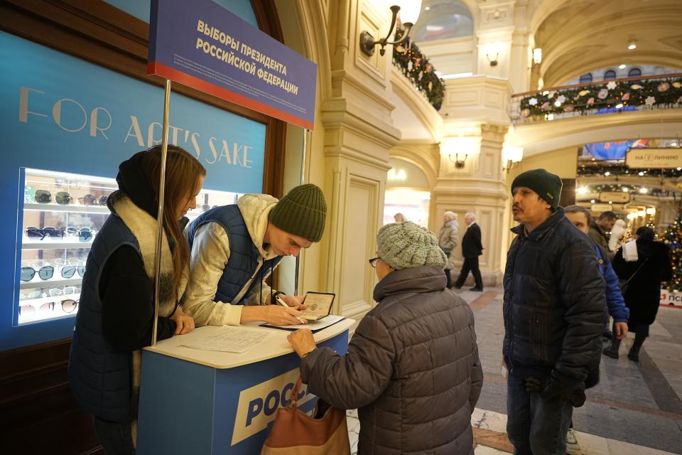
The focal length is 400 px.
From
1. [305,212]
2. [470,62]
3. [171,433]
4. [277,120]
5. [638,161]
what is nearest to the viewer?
[171,433]

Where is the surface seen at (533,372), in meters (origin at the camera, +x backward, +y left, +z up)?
(-2.10, -1.01, -0.76)

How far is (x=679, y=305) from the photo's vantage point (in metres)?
8.62

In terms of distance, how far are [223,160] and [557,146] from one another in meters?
11.6

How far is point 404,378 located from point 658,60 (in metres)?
20.2

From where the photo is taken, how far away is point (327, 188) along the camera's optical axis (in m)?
3.66

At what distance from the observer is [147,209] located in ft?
4.52

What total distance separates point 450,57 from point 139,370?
1383cm

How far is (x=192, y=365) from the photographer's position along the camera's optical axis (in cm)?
133

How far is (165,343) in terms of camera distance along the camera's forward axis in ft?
4.73

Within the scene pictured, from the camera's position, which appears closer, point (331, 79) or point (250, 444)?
point (250, 444)

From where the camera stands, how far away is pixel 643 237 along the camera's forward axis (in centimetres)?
485

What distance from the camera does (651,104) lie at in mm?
10102

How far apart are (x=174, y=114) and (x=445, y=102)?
8.96m

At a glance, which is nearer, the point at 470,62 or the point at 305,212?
the point at 305,212

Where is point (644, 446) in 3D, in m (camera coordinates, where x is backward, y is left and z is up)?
(-2.80, -2.13, -1.53)

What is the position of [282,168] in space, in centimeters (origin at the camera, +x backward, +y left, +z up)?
(-346, 51, 51)

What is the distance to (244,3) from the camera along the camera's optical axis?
313cm

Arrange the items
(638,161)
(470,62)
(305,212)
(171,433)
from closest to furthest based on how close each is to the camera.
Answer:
(171,433) → (305,212) → (638,161) → (470,62)

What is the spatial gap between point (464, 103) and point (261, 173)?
823 cm

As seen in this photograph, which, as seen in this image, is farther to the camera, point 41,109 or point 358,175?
point 358,175

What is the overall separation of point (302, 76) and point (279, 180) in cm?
137

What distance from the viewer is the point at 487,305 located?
7508 mm
